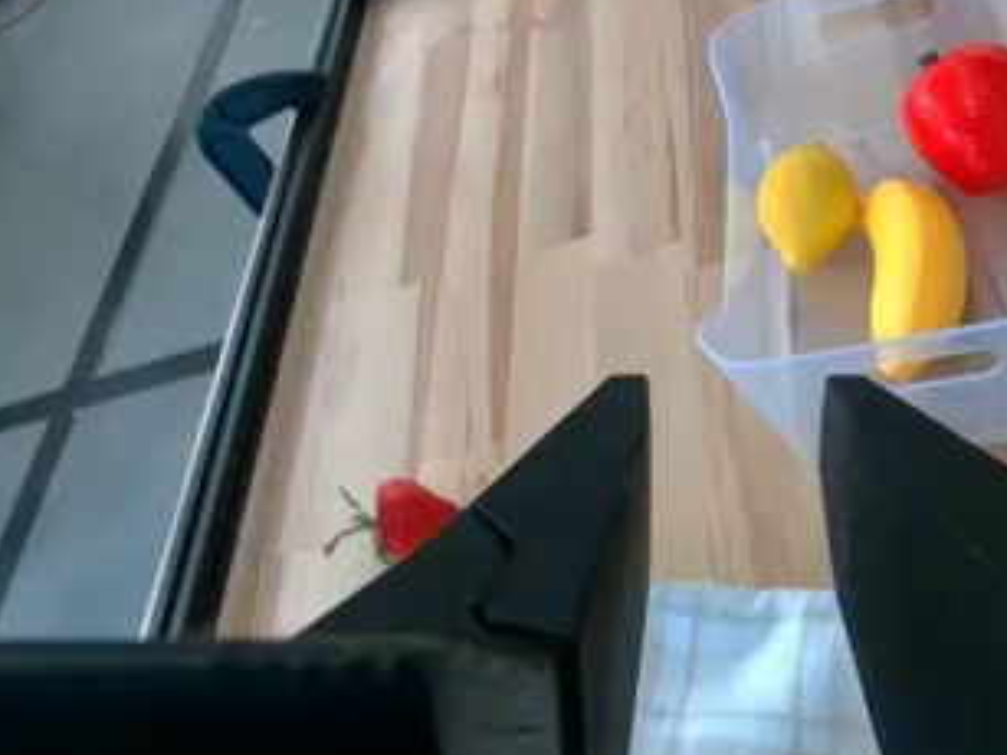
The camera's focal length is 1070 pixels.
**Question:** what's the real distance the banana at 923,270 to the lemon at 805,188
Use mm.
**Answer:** That's roughly 73 mm.

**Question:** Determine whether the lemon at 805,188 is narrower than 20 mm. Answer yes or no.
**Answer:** no

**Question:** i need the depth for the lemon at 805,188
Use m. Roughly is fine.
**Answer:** I'd say 0.47 m.

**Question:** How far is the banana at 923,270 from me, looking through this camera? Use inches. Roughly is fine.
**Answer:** I'd say 17 in.

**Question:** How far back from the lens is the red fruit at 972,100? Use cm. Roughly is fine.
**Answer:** 43 cm.

